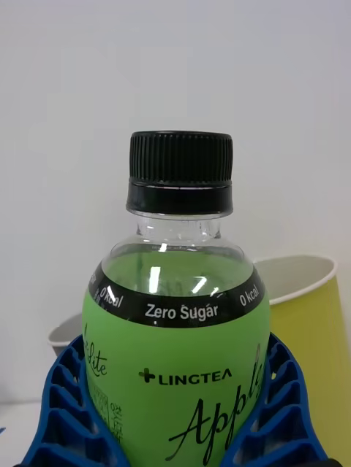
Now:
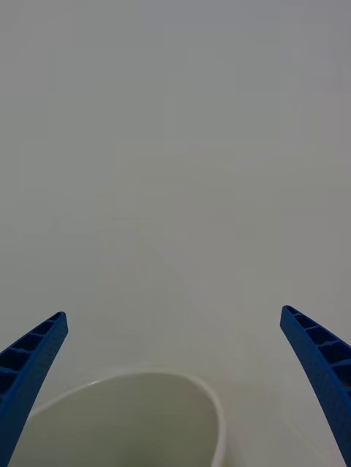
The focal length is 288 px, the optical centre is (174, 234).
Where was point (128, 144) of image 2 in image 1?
[262, 104]
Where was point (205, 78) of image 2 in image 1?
[317, 43]
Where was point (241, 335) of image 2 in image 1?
out of view
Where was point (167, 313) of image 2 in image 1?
[294, 217]
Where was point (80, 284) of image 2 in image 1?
[236, 202]
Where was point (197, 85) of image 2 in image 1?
[312, 51]
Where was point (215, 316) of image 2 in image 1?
[330, 217]
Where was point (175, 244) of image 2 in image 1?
[299, 169]
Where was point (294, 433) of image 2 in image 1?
out of view
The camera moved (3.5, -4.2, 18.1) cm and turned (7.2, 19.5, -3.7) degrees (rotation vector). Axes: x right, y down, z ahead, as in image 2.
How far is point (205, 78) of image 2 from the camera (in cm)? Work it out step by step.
In image 1: (317, 43)
Lens distortion: small
With the camera's turn undone = (317, 43) rotated by (-7.2, -19.5, 3.7) degrees = (212, 112)
Parallax in y = 112 - 78 = 34 px
Pixels from centre = 112 - 234 = -122 px
Depth = (focal length × move down - pixels from centre × move ahead) / parallax = (288 × (-4.2) - (-122) × 18.1) / 34 = (-1209.6 - (-2208.2)) / 34 = 998.6 / 34 = 29.4 cm
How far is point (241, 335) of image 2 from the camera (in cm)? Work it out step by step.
In image 1: out of view, so can't triangulate
Depth by eye ≈ 30.3 cm
